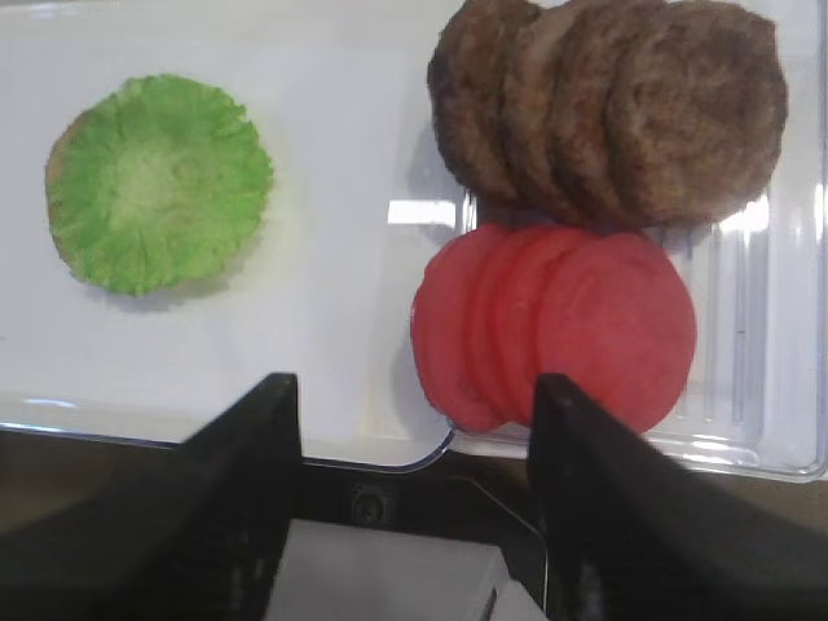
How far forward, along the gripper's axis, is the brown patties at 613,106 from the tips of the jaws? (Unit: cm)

13.0 cm

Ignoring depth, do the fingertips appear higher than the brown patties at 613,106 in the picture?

no

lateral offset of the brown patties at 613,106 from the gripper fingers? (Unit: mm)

right: 71 mm

